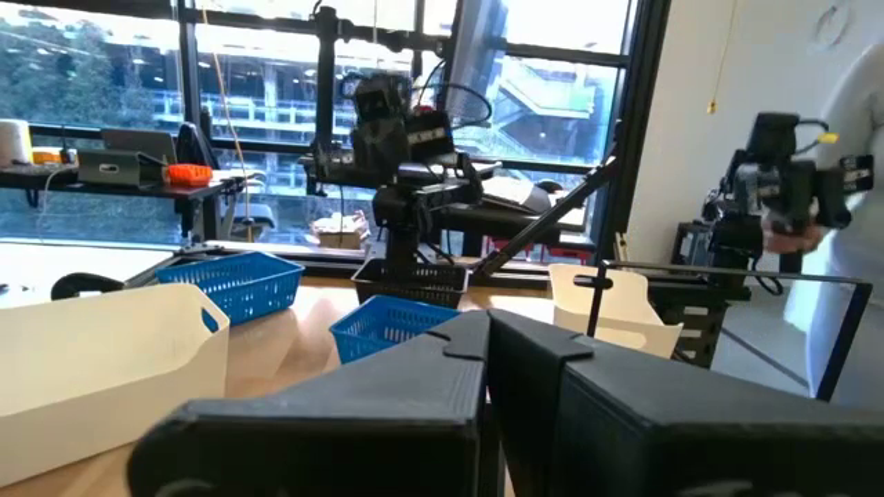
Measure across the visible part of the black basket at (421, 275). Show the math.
Physical size ≈ 18.1 cm
Edges: (352, 279), (465, 286)
Size in pixels = √((465 − 352)² + (286 − 279)²) = 113 px
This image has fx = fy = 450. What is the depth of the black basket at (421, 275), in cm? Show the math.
Distance from the camera = focal length × physical size ÷ size in pixels = 450 × 18.1 ÷ 113 = 72.1 cm
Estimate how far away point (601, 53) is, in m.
2.970
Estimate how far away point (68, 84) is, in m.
2.782
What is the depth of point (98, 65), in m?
2.804
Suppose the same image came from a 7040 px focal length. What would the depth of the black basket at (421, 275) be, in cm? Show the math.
Distance from the camera = focal length × physical size ÷ size in pixels = 7040 × 18.1 ÷ 113 = 1127.6 cm
